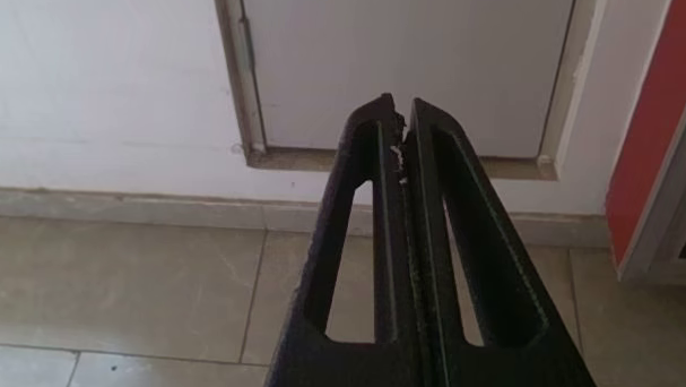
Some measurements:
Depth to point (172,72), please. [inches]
48
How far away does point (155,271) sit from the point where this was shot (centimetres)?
147
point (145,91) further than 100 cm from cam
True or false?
true
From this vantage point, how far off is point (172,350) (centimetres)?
136
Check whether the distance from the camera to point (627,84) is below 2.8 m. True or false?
true
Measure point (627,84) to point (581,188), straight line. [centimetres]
26
